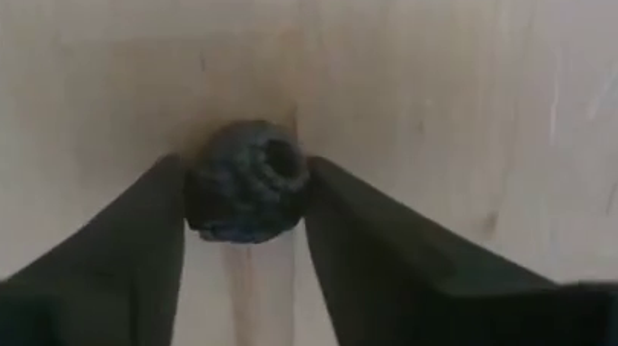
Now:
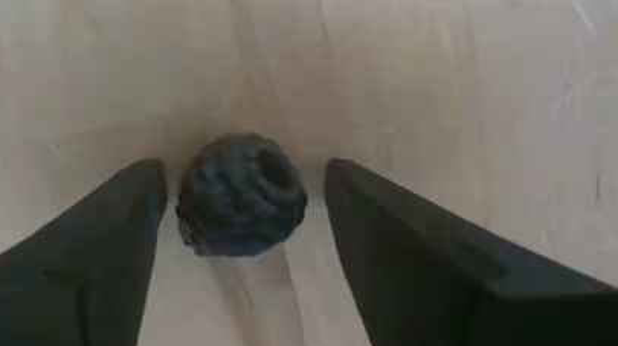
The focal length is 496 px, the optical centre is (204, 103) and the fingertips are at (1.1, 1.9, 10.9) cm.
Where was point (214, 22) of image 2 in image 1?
out of view
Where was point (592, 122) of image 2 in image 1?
out of view
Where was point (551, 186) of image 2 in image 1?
[567, 188]
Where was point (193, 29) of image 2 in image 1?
out of view
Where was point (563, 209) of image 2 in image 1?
[573, 213]
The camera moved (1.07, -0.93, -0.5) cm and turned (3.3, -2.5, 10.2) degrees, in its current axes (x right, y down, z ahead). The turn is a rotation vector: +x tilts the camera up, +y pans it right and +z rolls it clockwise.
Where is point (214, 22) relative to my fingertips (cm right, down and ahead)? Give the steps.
Same point in image 1: out of view, so can't triangulate
Depth ≈ 9.6 cm
Right of the camera = (x - centre x) × depth / focal length = (214 - 204) × 9.6 / 496 = 0.2 cm
Down from the camera = (y - centre y) × depth / focal length = (22 - 103) × 9.6 / 496 = -1.6 cm
Offset = (right, down, depth) - fingertips = (0.2, -1.6, 9.6) - (1.1, 1.9, 10.9) = (-0.9, -3.5, -1.3) cm
Between the fingers? no
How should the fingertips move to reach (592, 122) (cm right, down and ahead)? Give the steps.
Same point in image 1: out of view, so can't triangulate
Depth ≈ 10.5 cm
Right of the camera = (x - centre x) × depth / focal length = (592 - 204) × 10.5 / 496 = 8.2 cm
Down from the camera = (y - centre y) × depth / focal length = (122 - 103) × 10.5 / 496 = 0.4 cm
Offset = (right, down, depth) - fingertips = (8.2, 0.4, 10.5) - (1.1, 1.9, 10.9) = (7.1, -1.5, -0.4) cm
Between the fingers? no
